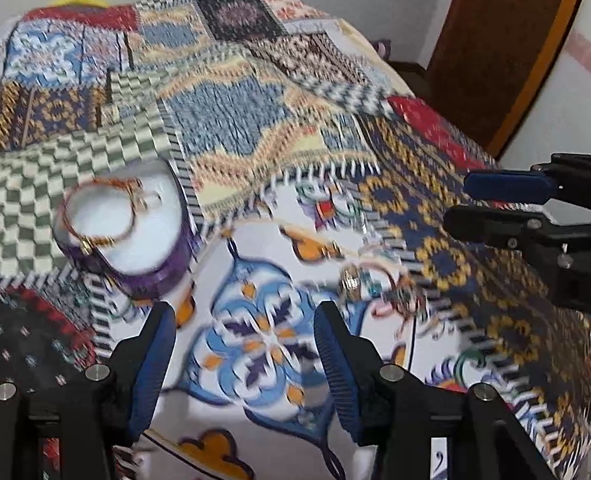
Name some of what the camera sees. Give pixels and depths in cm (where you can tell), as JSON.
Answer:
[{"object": "door", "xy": [513, 6]}, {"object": "heart-shaped box", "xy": [138, 230], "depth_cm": 19.8}, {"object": "bed", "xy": [245, 134], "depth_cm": 28.9}, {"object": "bracelet", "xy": [101, 214]}]

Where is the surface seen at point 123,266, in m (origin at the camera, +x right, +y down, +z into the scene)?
(-0.100, 0.017, 0.173)

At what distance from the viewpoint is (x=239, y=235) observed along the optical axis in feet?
0.693

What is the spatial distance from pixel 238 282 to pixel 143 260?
0.059 m

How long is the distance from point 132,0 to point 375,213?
1335mm

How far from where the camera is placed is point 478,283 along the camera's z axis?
19.8 cm

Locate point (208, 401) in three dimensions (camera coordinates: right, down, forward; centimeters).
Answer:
(-3.9, 7.8, 14.1)

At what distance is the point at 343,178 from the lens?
0.251m

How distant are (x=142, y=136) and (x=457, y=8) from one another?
2143 millimetres

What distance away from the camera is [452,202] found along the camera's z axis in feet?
0.901

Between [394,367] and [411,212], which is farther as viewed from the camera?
[411,212]

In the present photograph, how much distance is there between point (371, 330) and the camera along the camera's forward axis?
0.170 m

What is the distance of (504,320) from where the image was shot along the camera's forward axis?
173 millimetres

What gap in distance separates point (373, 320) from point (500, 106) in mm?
1859

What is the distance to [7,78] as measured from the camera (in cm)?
27.1

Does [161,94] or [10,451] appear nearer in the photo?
[10,451]

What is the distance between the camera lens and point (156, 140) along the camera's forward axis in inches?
10.41

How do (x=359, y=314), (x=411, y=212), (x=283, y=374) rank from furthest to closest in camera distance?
(x=411, y=212) → (x=359, y=314) → (x=283, y=374)
